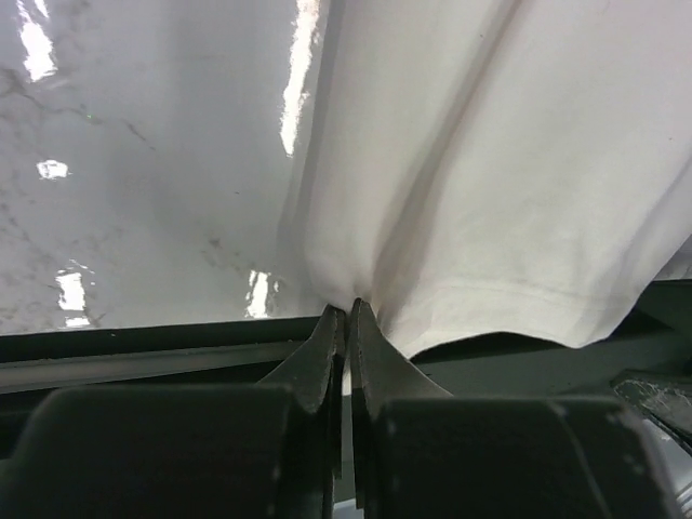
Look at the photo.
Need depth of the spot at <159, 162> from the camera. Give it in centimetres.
10.7 cm.
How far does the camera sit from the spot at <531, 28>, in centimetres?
12.5 cm.
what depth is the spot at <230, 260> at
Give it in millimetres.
131 mm.
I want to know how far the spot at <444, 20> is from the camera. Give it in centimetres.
11.1 cm.
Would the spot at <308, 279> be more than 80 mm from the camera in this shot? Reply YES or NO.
YES.
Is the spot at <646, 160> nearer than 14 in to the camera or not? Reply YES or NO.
YES.
